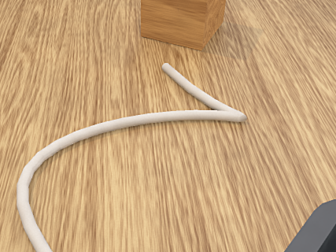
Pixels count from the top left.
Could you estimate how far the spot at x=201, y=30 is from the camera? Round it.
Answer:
Along the camera's viewing axis, the spot at x=201, y=30 is 0.35 metres out.
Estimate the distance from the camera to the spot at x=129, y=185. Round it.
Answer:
The camera is separated from the spot at x=129, y=185 by 0.25 metres.
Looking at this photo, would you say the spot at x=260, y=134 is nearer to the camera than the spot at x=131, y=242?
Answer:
nope
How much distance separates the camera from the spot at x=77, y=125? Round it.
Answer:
The camera is separated from the spot at x=77, y=125 by 0.29 metres.
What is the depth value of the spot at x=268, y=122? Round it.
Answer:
The spot at x=268, y=122 appears at a camera distance of 0.30 metres.
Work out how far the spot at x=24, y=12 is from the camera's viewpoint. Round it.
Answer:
From the viewpoint of this photo, the spot at x=24, y=12 is 0.41 metres away.
